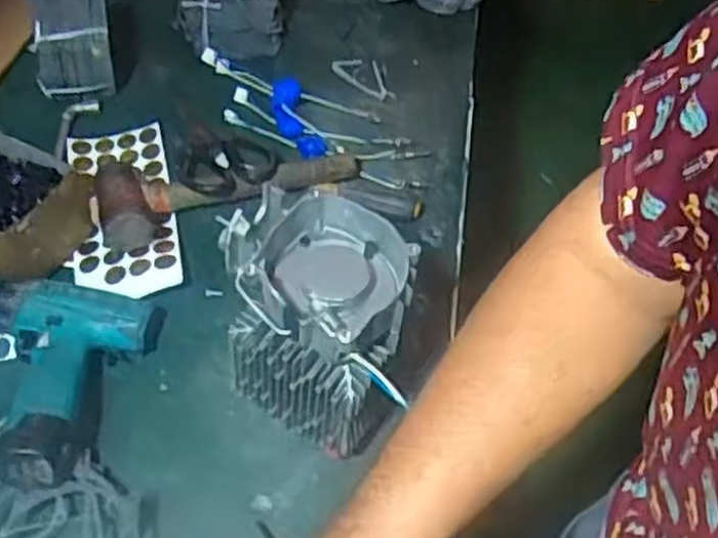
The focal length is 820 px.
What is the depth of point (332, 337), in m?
0.622
